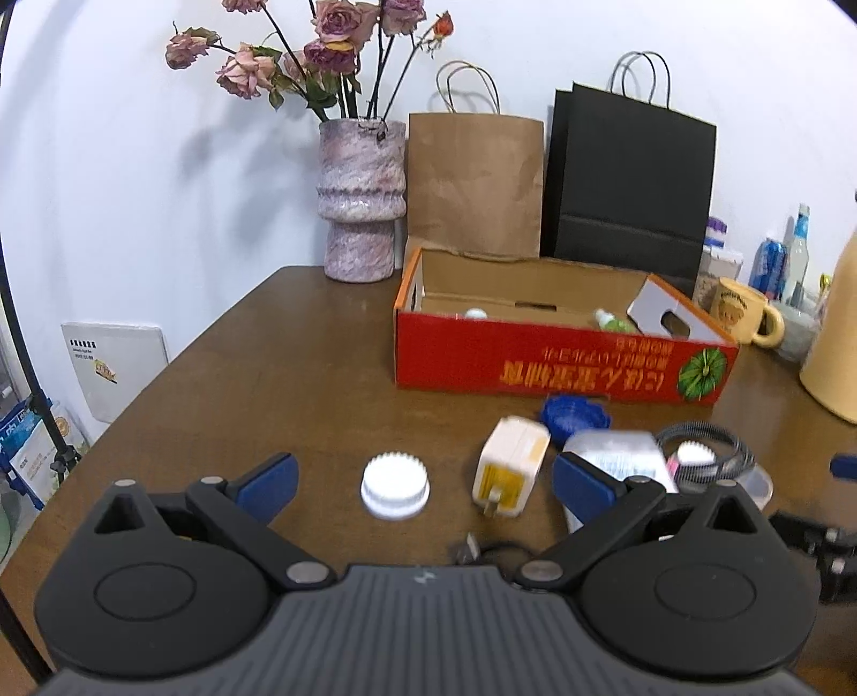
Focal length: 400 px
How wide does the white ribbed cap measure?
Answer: 4.1 centimeters
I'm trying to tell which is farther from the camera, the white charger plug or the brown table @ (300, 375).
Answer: the brown table
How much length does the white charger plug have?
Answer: 6.2 centimeters
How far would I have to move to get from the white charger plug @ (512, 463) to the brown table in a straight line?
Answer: 21.7 centimeters
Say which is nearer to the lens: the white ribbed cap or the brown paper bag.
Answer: the white ribbed cap
